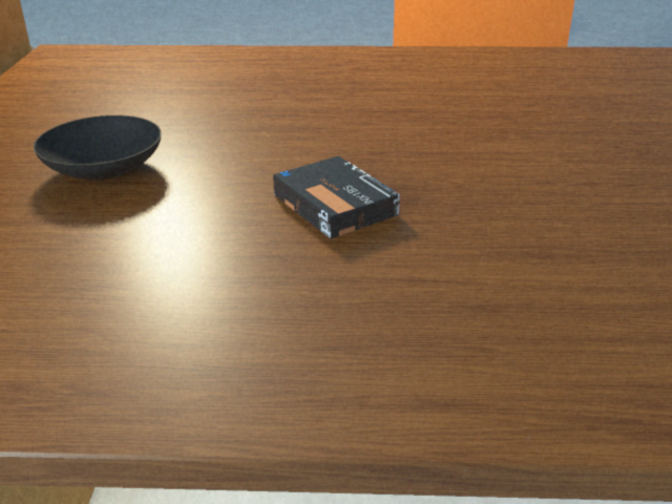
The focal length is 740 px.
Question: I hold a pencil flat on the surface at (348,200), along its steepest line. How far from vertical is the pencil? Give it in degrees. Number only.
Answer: 90

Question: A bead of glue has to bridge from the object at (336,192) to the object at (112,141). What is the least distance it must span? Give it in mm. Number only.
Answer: 132

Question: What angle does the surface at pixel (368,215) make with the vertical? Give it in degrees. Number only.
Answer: 0

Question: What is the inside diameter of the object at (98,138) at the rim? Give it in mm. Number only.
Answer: 125

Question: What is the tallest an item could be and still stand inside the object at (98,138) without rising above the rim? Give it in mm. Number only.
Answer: 34

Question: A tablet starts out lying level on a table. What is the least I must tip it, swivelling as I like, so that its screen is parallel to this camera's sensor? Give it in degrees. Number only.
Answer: 58

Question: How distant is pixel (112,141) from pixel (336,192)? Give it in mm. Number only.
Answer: 289

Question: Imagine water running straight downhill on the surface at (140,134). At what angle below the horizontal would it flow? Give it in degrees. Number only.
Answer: 46

